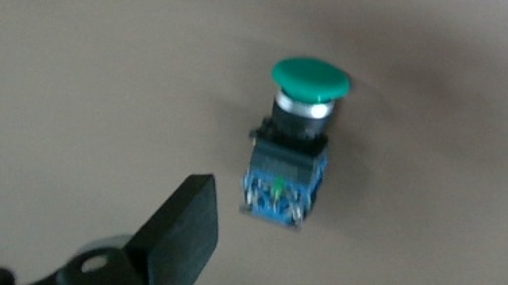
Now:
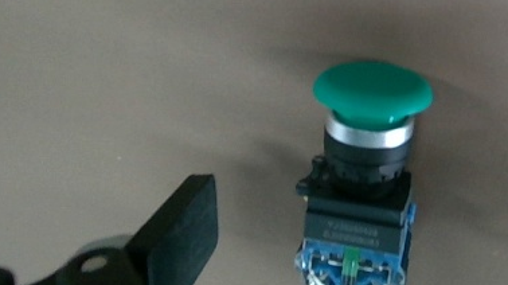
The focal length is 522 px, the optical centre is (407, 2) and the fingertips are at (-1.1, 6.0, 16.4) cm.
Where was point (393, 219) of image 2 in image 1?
[309, 164]
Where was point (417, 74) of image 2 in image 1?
[343, 72]
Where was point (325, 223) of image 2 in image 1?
[264, 159]
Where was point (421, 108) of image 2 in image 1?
[341, 94]
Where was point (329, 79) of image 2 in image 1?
[283, 67]
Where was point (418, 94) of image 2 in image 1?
[340, 85]
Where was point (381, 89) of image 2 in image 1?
[316, 78]
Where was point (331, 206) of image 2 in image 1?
[270, 148]
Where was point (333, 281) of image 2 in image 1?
[264, 200]
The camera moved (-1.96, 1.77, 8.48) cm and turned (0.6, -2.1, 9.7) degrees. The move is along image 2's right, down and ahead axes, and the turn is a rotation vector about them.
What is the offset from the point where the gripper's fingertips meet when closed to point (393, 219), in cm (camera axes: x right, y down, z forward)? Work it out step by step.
Same point in image 1: (309, 164)
Lens distortion: small
Without the rotation = (309, 164) rotated by (-0.6, 2.1, -9.7) degrees = (357, 182)
Disparity in y = 182 - 219 = -37 px
Pixels from centre = 182 - 2 = 180 px
Depth = (focal length · move down - pixels from centre · move ahead) / disparity = (522 · 1.77 - 180 · 8.48) / (-37) = (923.94 - 1526.4) / (-37) = -602.46 / (-37) = 16.3 cm
Right of the camera = (x - centre x) · depth / focal length = (393 - 407) · 16.3 / 522 = -0.4 cm
Down from the camera = (y - centre y) · depth / focal length = (219 - 2) · 16.3 / 522 = 6.8 cm
From the fingertips = (right, down, depth) - fingertips = (-0.4, 6.8, 16.3) - (-1.1, 6.0, 16.4) = (0.7, 0.8, -0.1) cm
Is that point where the fingertips would close? yes
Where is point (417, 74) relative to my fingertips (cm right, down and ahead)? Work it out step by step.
Same point in image 1: (343, 72)
Lens distortion: small
Without the rotation = (343, 72) rotated by (-0.6, 2.1, -9.7) degrees = (375, 85)
Disparity in x = 375 - 417 = -42 px
Pixels from centre = 375 - 407 = -32 px
Depth = (focal length · move right - pixels from centre · move ahead) / disparity = (522 · (-1.96) - (-32) · 8.48) / (-42) = (-1023.12 - (-271.36)) / (-42) = -751.76 / (-42) = 17.9 cm
Right of the camera = (x - centre x) · depth / focal length = (417 - 407) · 17.9 / 522 = 0.3 cm
Down from the camera = (y - centre y) · depth / focal length = (74 - 2) · 17.9 / 522 = 2.5 cm
From the fingertips = (right, down, depth) - fingertips = (0.3, 2.5, 17.9) - (-1.1, 6.0, 16.4) = (1.4, -3.5, 1.5) cm
Is that point where the fingertips would close? no
